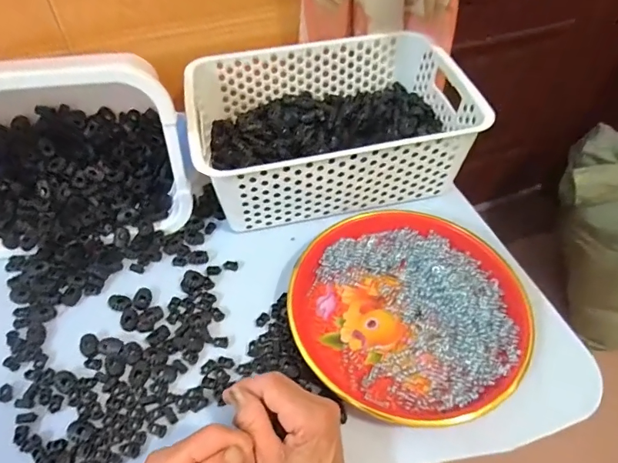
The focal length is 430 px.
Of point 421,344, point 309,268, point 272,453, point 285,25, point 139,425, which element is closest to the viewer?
point 272,453

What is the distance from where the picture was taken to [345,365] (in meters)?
0.394

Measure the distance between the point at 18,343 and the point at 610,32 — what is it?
1554 mm

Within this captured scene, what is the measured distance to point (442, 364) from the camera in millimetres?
390

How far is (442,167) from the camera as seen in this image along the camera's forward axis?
18.92 inches

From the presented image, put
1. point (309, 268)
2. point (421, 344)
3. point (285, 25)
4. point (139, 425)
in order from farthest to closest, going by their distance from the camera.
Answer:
point (285, 25), point (309, 268), point (421, 344), point (139, 425)

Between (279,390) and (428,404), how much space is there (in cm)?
13.5

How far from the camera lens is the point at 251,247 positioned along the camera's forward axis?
1.584 ft

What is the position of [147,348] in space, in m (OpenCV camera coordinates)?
(-0.154, 0.112, 0.404)

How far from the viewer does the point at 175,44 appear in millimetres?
514

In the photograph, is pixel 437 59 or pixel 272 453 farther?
pixel 437 59

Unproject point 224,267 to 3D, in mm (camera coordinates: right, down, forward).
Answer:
(-93, 39, 467)

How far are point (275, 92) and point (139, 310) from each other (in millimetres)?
328

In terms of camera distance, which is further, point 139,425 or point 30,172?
point 30,172

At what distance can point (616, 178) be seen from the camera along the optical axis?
42.03 inches

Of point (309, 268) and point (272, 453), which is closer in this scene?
point (272, 453)

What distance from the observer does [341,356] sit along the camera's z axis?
0.400m

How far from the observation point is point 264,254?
0.477m

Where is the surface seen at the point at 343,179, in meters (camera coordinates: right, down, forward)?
(0.036, -0.054, 0.452)

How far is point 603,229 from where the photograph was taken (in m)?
1.184

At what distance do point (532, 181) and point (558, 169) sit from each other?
0.291ft

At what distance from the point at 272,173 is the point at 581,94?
1337 mm

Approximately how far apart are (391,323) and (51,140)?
1.405 ft
